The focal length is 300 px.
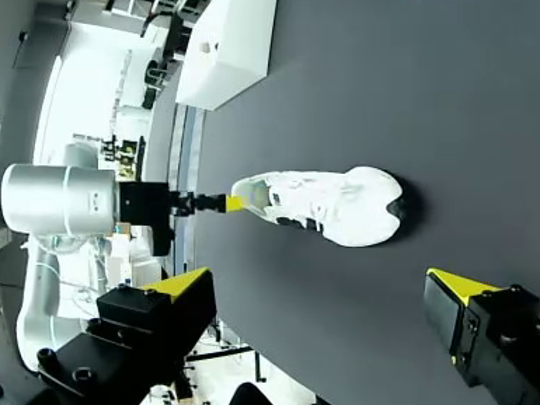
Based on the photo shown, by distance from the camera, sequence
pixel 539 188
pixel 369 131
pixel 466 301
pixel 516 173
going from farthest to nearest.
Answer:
pixel 369 131
pixel 516 173
pixel 539 188
pixel 466 301

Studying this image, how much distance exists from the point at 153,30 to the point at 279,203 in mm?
3784

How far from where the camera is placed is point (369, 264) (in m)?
0.396

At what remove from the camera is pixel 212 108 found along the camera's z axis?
3.194 feet

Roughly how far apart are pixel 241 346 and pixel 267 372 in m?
0.310

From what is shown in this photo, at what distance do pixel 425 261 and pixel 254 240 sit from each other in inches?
16.93

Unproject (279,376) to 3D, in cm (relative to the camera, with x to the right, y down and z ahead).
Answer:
(2.0, 133.5, 197.9)

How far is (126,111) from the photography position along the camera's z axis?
365.6 centimetres

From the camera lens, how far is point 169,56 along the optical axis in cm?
320.4

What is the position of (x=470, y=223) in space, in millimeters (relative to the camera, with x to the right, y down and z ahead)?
(218, 29, 270)

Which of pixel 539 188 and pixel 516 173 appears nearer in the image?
pixel 539 188

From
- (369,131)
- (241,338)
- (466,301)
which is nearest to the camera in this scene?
(466,301)

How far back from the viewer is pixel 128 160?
150.74 inches

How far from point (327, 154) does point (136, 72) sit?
481.2 centimetres

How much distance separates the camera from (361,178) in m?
0.354

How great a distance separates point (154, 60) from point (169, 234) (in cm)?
368.1

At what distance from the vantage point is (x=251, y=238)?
2.286 feet

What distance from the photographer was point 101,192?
14.23 inches

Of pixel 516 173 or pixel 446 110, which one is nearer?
pixel 516 173

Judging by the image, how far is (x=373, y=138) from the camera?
0.396m

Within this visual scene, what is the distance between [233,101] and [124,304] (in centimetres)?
84.8

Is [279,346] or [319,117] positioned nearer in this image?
[319,117]

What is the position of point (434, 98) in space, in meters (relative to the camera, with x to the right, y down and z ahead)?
(0.203, -0.128, 0.310)
